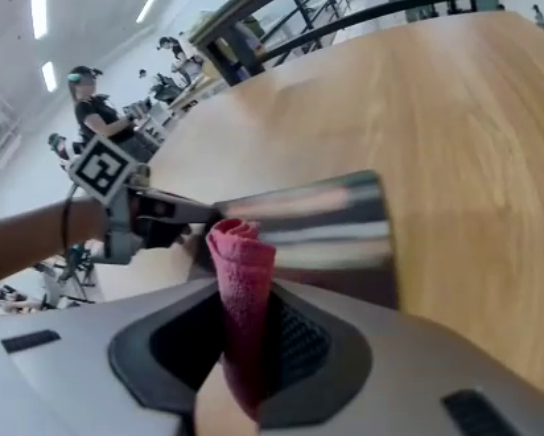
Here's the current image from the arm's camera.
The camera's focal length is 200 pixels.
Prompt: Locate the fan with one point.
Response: Fan not visible

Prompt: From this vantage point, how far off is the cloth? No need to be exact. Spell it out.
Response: Three inches

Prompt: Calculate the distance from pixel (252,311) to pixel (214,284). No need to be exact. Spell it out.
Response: One inch

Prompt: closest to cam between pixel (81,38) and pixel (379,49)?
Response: Pixel (379,49)

